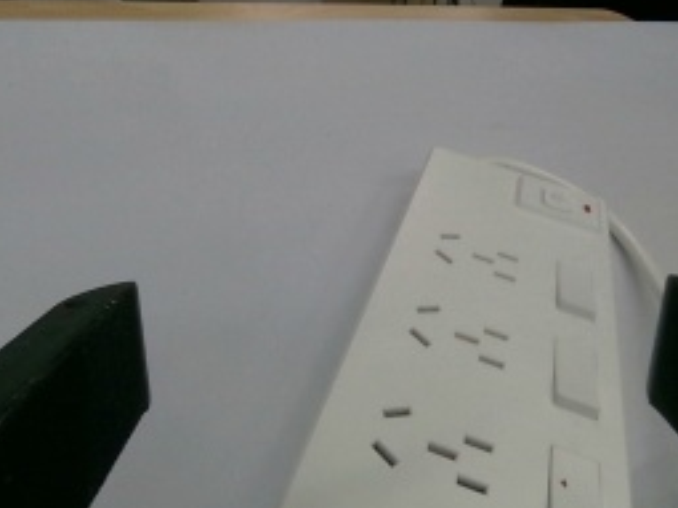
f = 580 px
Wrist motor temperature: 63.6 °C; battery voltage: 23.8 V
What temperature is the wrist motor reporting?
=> The wrist motor is reporting 63.6 °C.
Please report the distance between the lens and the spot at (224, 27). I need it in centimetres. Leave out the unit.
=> 41.2
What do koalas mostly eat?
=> Eucalyptus leaves
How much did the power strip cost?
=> I can't tell its price from a photo.
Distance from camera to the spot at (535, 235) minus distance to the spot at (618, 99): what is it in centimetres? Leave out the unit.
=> -20.1
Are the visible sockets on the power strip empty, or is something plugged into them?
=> The visible sockets are all empty.
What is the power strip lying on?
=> A flat, pale surface
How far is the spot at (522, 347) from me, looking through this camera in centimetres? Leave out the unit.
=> 18.6
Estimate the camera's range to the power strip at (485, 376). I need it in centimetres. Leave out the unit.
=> 17.4
